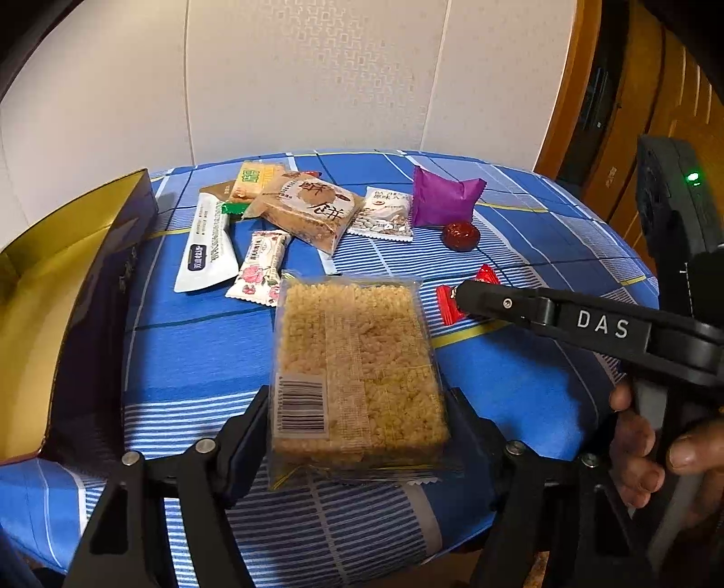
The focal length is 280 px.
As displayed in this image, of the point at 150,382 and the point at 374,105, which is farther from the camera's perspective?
the point at 374,105

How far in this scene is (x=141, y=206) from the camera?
7.11 inches

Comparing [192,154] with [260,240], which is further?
[192,154]

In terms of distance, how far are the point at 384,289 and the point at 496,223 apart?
18.2cm

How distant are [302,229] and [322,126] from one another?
11.52 inches

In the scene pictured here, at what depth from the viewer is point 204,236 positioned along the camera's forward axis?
0.17m

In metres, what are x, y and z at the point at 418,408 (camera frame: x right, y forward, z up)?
(0.022, 0.099, -0.035)

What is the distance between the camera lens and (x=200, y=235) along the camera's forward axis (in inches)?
6.77

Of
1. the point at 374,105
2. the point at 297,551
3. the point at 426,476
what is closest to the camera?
the point at 297,551

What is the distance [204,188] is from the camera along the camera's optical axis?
0.788 feet

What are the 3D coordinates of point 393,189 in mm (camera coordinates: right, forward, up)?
(36, 271, 133)

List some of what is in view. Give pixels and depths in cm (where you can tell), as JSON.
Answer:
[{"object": "blue checked cloth", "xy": [204, 344], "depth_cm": 12.5}, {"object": "gold-lined dark cardboard box", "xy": [54, 290]}]

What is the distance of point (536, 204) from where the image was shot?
1.037 ft

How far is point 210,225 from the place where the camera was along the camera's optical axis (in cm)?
18.0

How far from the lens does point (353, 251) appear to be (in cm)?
18.5

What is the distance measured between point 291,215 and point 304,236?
0.061 feet

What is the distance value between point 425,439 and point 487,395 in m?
0.05

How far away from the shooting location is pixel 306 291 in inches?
5.11
